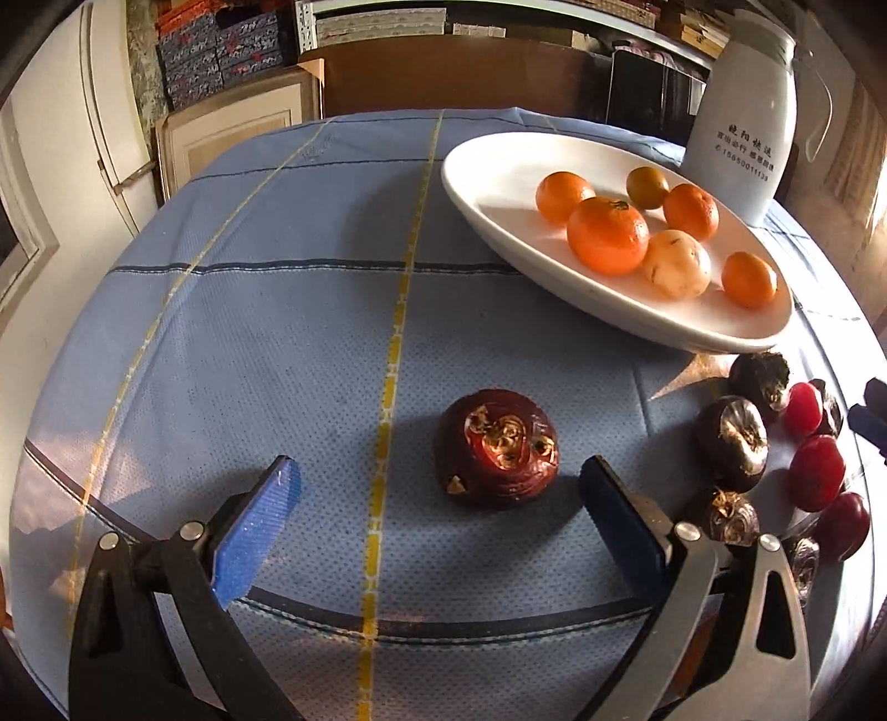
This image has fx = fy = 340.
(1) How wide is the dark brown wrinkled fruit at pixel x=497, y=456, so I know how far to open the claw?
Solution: About 4.0 cm
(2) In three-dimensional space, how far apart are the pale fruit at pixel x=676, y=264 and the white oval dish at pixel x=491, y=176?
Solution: About 14.1 cm
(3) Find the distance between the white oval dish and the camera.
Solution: About 21.6 cm
